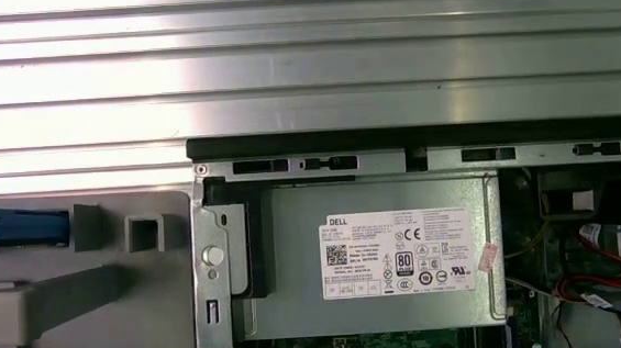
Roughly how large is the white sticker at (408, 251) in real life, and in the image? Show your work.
Actual size ≈ 7.6 cm
Opposite edges: (321, 258), (472, 247)
Size in pixels = √((472 − 321)² + (258 − 247)²) = 151 px
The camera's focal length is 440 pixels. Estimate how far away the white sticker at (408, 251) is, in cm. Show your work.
Distance from the camera = focal length × actual size / size in pixels = 440 × 7.6 / 151 = 22.1 cm
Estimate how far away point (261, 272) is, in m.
0.210
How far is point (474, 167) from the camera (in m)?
0.213
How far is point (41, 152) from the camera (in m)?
0.381
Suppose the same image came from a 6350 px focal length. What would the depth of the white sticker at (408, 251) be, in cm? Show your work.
Distance from the camera = focal length × actual size / size in pixels = 6350 × 7.6 / 151 = 319.6 cm
